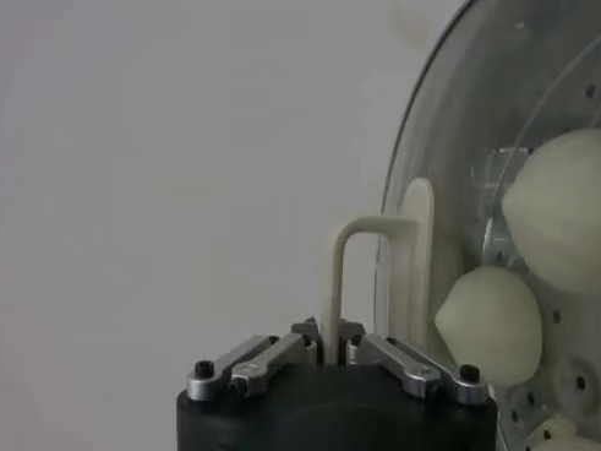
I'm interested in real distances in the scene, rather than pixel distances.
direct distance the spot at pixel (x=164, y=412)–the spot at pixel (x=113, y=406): 6 cm
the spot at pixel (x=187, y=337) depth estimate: 45 cm
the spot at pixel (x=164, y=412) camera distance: 44 cm
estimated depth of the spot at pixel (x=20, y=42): 46 cm
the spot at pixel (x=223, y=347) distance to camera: 45 cm
